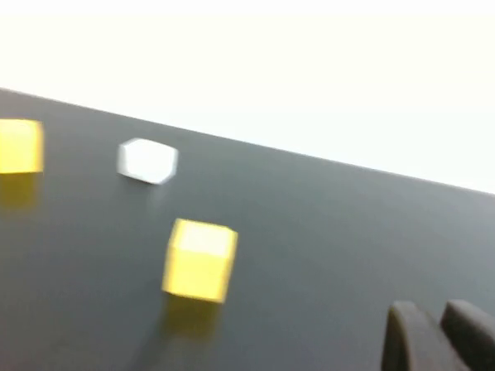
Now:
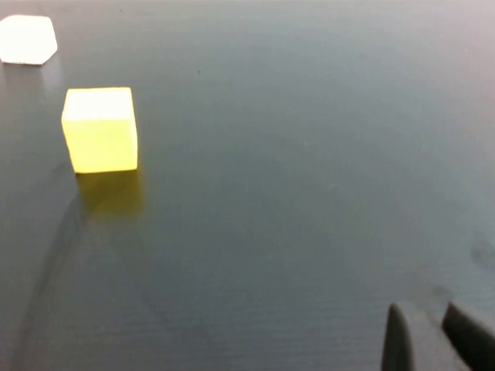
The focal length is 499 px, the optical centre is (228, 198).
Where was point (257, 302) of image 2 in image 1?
out of view
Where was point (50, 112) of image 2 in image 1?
[153, 228]
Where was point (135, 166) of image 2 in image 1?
[215, 297]
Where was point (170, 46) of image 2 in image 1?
[262, 192]
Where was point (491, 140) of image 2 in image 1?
out of view
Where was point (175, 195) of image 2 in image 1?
[248, 336]
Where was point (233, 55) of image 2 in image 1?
[316, 212]
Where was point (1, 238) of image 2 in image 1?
[94, 337]
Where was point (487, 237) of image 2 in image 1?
out of view
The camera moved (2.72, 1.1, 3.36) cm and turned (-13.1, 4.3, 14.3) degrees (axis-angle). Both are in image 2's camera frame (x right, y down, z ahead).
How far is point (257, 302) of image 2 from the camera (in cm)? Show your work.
Match in image 1: out of view, so can't triangulate
Depth ≈ 19.8 cm
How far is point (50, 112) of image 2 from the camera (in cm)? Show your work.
Match in image 1: (153, 228)
Lens distortion: small
With the camera's turn undone = (153, 228) rotated by (13.1, -4.3, -14.3) degrees = (109, 137)
Parallax in x = 109 - 50 = 59 px
Pixels from centre = 109 - 228 = -119 px
Depth = (focal length · move right - pixels from centre · move ahead) / parallax = (499 · 2.72 - (-119) · 3.36) / 59 = (1357.28 - (-399.84)) / 59 = 1757.12 / 59 = 29.8 cm
